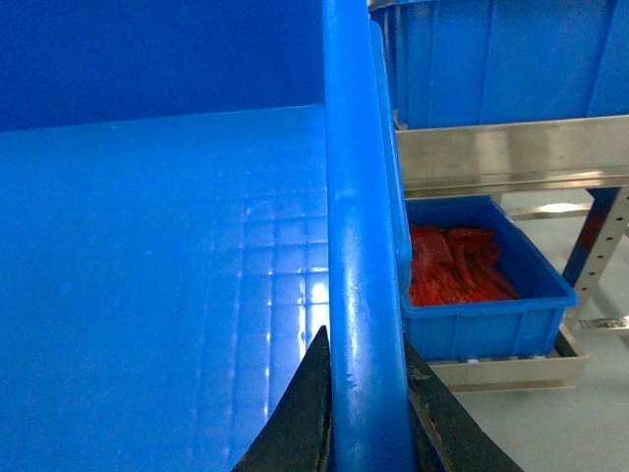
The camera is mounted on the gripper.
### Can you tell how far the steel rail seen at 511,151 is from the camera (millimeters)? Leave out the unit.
531

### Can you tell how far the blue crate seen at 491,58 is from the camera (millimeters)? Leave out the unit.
496

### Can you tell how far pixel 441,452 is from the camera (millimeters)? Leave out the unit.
66

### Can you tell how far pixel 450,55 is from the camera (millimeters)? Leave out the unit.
477

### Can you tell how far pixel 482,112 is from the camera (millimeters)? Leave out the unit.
513

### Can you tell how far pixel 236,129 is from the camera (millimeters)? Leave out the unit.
308

